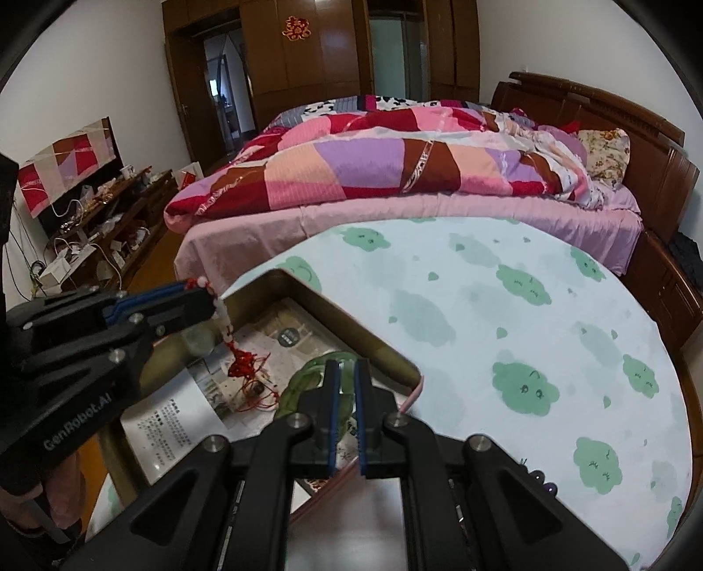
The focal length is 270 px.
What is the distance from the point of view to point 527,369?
18.2 cm

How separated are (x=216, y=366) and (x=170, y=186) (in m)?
2.284

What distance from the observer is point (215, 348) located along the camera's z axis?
21.1 centimetres

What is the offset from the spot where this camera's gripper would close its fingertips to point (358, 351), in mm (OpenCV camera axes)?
(10, 3, 71)

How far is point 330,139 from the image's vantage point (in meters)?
0.741

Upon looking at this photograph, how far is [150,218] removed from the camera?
1559mm

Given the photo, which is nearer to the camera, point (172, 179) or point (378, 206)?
point (378, 206)

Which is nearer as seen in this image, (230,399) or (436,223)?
(230,399)

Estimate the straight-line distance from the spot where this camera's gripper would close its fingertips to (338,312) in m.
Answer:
0.065

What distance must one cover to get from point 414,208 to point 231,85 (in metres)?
4.547

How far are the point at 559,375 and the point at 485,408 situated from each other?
83 mm

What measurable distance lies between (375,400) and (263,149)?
3.681ft

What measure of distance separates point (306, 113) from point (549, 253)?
5.396ft

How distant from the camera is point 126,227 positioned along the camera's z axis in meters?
1.360

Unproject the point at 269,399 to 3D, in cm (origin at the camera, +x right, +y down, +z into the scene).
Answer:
(-5.4, 7.3, 18.4)

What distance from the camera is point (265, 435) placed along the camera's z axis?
2.78 inches

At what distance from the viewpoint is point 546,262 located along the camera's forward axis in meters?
0.257

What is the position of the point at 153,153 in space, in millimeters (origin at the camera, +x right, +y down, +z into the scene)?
(-1862, -1429, 1852)

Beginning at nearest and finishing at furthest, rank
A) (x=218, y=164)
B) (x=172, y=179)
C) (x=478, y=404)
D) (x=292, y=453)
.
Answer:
(x=292, y=453) < (x=478, y=404) < (x=172, y=179) < (x=218, y=164)

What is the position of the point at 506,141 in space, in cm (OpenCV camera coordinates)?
(65.8, -63.8, 79.7)

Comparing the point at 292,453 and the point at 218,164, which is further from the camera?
the point at 218,164

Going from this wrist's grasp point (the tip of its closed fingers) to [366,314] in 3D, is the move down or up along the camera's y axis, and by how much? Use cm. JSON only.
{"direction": "up", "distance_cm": 2.3}

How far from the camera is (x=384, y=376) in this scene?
18.8 centimetres

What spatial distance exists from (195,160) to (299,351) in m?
3.492

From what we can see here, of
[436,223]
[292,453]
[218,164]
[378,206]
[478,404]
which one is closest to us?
[292,453]

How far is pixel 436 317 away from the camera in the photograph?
231 millimetres

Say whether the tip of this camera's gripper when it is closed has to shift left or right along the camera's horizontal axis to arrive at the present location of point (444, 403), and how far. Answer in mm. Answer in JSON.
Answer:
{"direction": "right", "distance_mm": 73}
